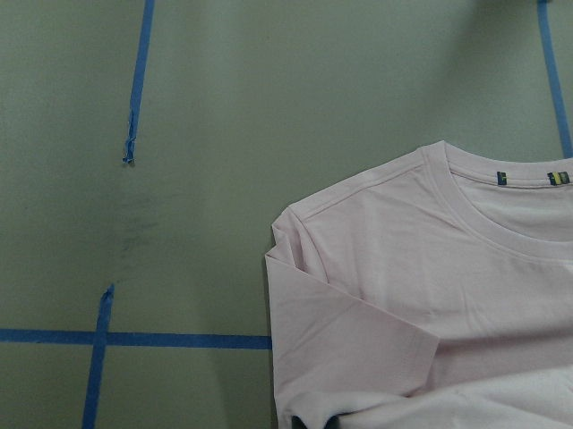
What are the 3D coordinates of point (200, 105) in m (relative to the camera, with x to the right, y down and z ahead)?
(-0.080, -0.104, 0.387)

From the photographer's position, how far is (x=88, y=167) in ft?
1.207

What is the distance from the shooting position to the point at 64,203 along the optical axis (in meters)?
0.358

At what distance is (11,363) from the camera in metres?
0.321

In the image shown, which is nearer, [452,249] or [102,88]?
[452,249]

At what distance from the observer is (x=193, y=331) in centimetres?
33.0

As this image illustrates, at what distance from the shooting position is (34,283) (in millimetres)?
339

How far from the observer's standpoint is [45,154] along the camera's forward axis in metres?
0.371

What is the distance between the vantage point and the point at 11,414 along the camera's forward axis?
0.310m

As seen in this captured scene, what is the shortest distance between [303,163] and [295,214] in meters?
0.048

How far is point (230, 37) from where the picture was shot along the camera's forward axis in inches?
16.07

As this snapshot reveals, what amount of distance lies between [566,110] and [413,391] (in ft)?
0.971

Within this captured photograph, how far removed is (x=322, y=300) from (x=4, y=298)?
25.8 cm

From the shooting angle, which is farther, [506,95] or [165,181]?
[506,95]

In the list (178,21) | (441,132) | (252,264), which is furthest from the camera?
(178,21)

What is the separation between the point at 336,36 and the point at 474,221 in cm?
22.1

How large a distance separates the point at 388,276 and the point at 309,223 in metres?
0.078

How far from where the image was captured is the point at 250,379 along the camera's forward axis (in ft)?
1.048

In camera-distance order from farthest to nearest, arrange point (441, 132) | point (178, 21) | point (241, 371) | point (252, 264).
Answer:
point (178, 21), point (441, 132), point (252, 264), point (241, 371)

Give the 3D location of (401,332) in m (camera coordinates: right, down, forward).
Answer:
(0.090, 0.091, 0.328)

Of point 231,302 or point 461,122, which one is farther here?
point 461,122

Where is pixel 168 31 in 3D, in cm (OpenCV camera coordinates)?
(-11.6, -18.2, 40.9)

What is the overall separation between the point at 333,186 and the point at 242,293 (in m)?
0.121
